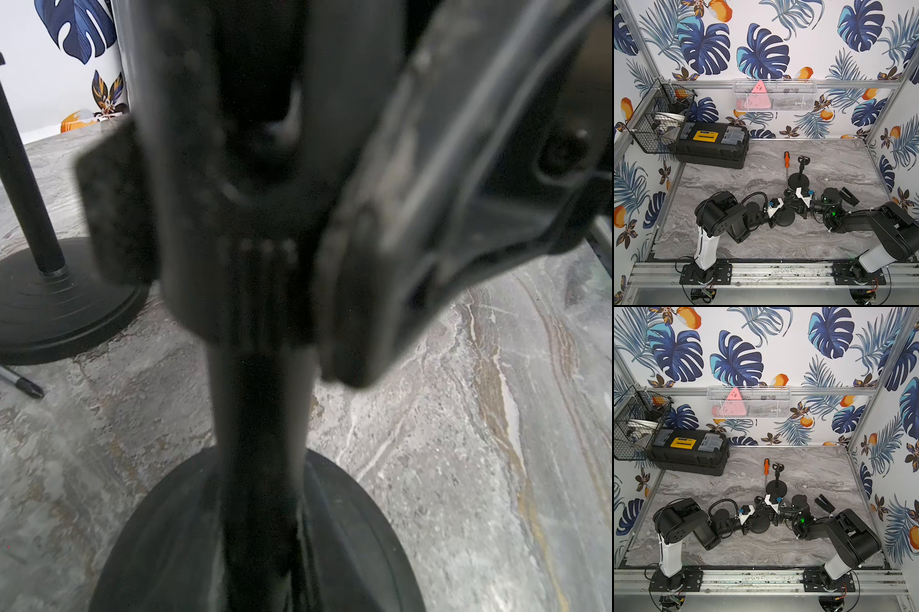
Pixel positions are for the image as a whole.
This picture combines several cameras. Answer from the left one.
Input: Quick one: the point at x=47, y=317 nearer the lens than the point at x=186, y=547? Answer yes or no.
Output: No
Input: In terms of distance from the camera, by what margin does the point at x=73, y=403 exceed the point at x=36, y=477? Use millimetres.
Output: 27
Input: What's the camera depth reading for the point at x=40, y=334? Use millimetres.
Output: 177
